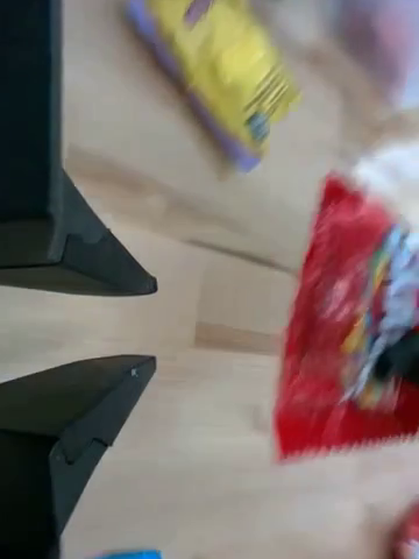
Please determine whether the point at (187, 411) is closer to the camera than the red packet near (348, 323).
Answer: no
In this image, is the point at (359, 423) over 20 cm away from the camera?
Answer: no
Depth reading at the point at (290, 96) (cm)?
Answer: approximately 18.6 cm
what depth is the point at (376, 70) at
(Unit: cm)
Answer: approximately 25.5 cm
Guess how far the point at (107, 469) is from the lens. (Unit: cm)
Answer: approximately 13.4 cm
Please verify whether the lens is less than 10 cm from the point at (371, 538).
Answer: no
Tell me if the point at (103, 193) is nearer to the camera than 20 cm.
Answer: yes
